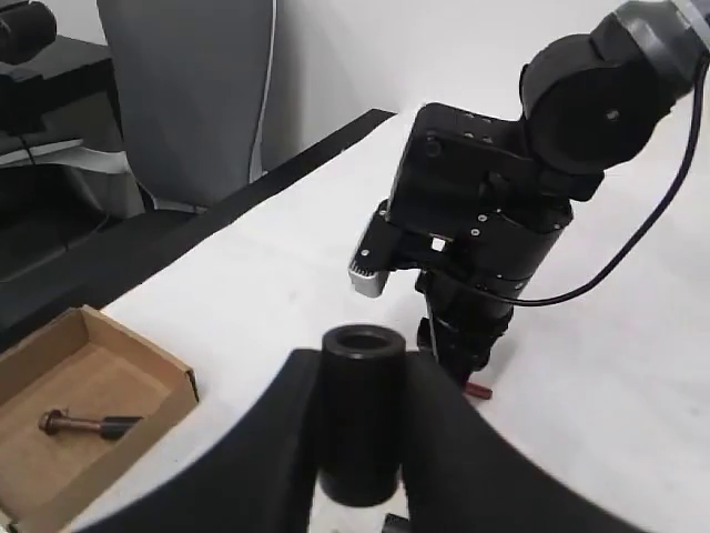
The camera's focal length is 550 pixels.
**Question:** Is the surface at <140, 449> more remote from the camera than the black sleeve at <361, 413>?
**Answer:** Yes.

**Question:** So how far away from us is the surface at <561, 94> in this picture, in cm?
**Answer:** 26.7 centimeters.

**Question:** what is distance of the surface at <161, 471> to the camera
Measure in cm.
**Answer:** 41.2 centimeters.

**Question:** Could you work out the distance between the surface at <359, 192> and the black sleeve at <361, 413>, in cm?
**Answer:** 61.7 centimeters.

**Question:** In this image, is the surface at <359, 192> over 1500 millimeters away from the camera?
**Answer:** No.

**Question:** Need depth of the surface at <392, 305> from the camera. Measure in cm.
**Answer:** 53.7 centimeters.

